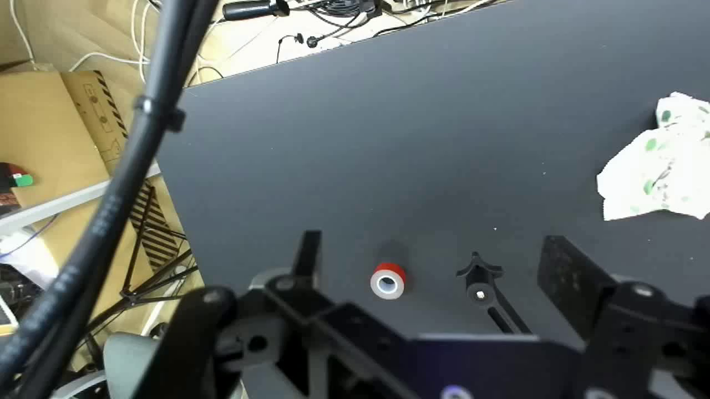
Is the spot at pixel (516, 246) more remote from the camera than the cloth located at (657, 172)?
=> Yes
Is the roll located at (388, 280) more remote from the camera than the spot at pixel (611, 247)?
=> Yes
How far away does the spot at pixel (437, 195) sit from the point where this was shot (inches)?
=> 22.8 inches
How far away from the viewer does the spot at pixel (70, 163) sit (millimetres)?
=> 1312 millimetres
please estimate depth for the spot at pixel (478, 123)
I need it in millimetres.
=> 532 millimetres
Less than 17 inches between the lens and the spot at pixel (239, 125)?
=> No
